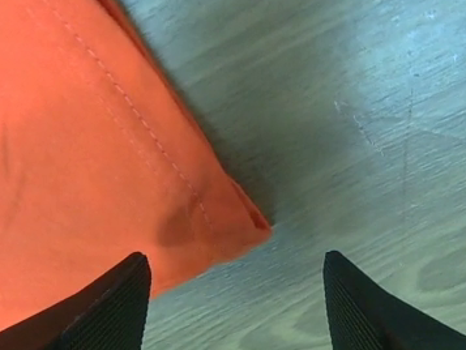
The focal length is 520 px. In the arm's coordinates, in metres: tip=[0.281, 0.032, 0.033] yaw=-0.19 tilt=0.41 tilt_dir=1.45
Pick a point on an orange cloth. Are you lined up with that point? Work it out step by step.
Orange cloth: pixel (17, 148)
Spot straight below the gripper: (237, 239)
Gap right in the image: about -0.064 m
Gap up in the image: about 0.030 m
Image right, in the arm's axes = (cos(yaw), sin(yaw)) = (cos(-0.19), sin(-0.19)) = (0.982, -0.189)
Image up, in the arm's axes = (-sin(yaw), cos(yaw)) = (0.189, 0.982)
Move = gap right * image right + gap up * image up = -0.064 * (0.982, -0.189) + 0.030 * (0.189, 0.982) = (-0.057, 0.042) m
New position = tip + move = (0.281, 0.032) + (-0.057, 0.042) = (0.224, 0.074) m
Length of the move = sqrt((-0.057)^2 + 0.042^2) = 0.071 m
Lined up (within 0.02 m)? 0.071 >= 0.02, so no
